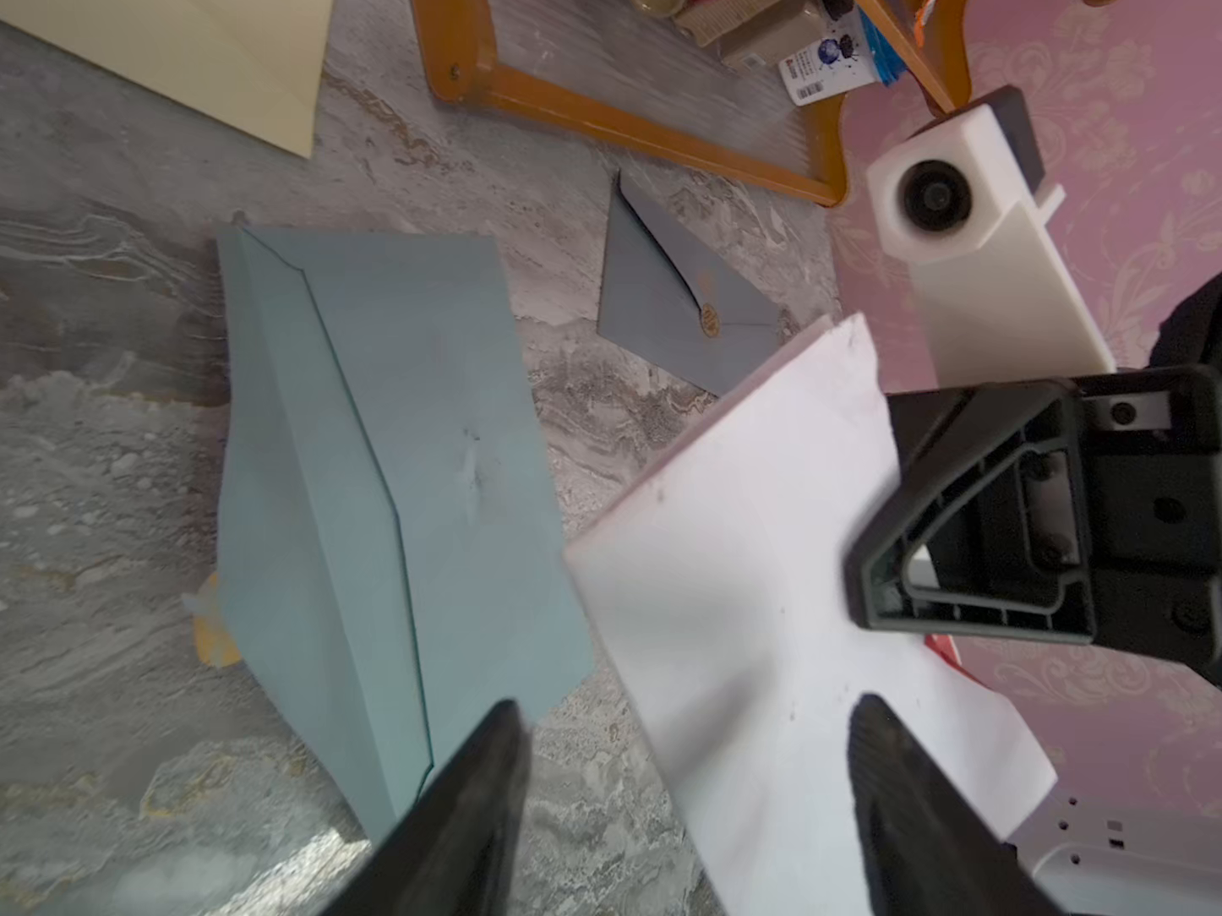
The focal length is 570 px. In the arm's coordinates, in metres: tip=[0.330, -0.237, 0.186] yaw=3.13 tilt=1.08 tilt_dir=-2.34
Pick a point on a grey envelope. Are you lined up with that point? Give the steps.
Grey envelope: pixel (682, 309)
Spot straight below the gripper: (665, 716)
Offset right in the picture: about 0.223 m
Offset up in the picture: about 0.182 m
Picture right, in the arm's axes = (cos(yaw), sin(yaw)) = (cos(3.13), sin(3.13)) = (-1.000, 0.012)
Picture up, in the arm's axes = (-sin(yaw), cos(yaw)) = (-0.012, -1.000)
Move = offset right * picture right + offset up * picture up = 0.223 * (-1.000, 0.012) + 0.182 * (-0.012, -1.000) = (-0.225, -0.179) m
New position = tip + move = (0.330, -0.237) + (-0.225, -0.179) = (0.105, -0.416) m
Distance to move = sqrt((-0.225)^2 + (-0.179)^2) = 0.288 m
Lined up (within 0.02 m)? 0.288 >= 0.02, so no
